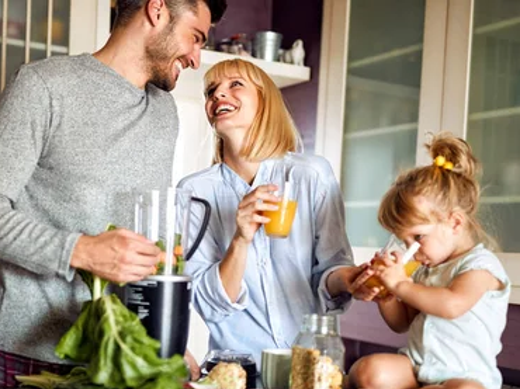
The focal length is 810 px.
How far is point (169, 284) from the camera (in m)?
1.301
